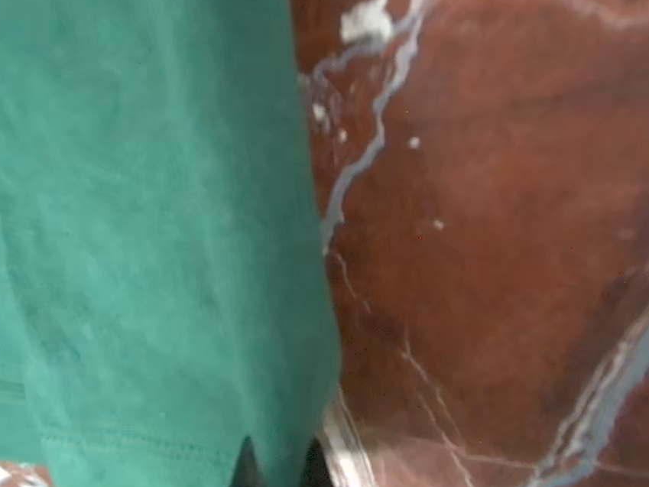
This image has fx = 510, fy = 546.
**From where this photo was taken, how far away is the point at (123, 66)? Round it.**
0.10 metres.

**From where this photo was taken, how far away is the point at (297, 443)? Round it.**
0.09 metres.

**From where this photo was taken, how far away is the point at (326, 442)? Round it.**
0.12 metres.

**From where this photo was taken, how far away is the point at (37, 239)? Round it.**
0.12 metres.

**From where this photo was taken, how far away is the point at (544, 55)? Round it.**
0.09 metres.

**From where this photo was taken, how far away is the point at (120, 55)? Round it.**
0.10 metres.

